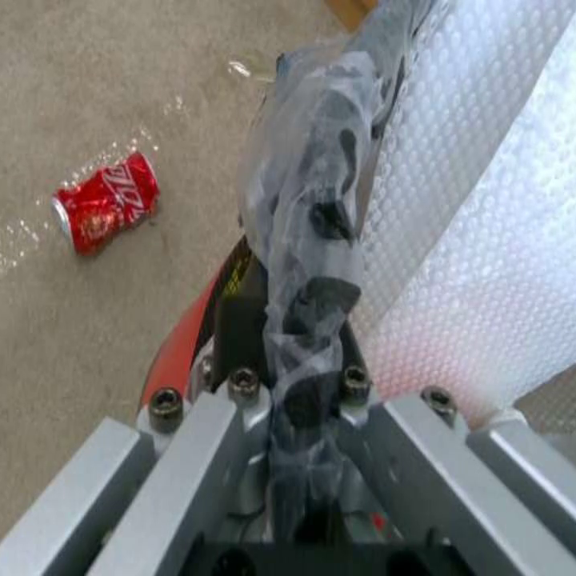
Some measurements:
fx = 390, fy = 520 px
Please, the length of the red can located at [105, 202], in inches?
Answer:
4.8 in
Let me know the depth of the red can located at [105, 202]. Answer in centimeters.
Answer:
48.1 cm
